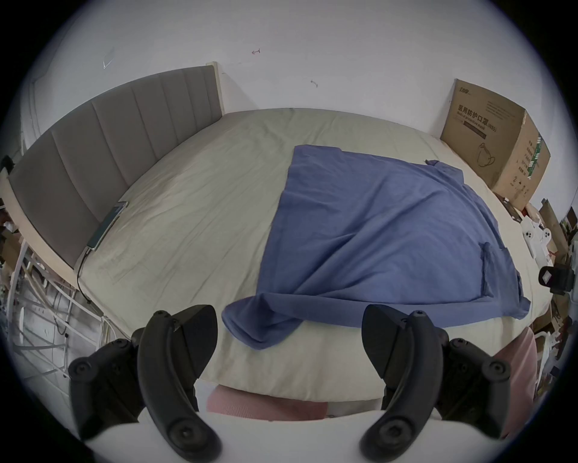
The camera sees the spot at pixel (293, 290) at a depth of 0.192 m.
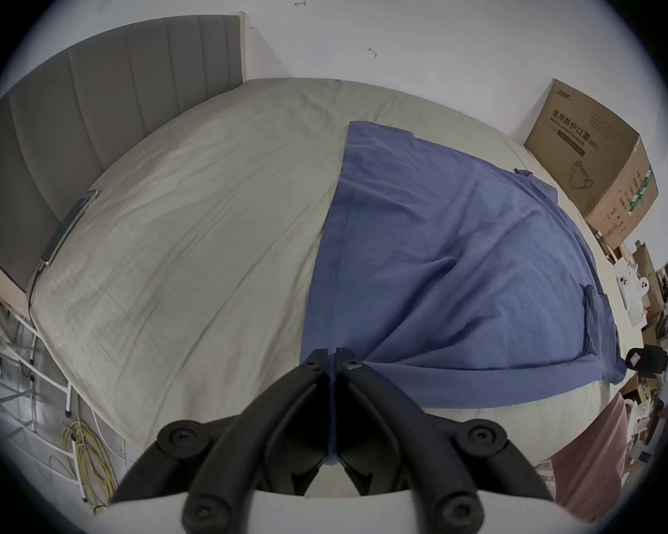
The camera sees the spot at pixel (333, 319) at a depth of 0.146 m.
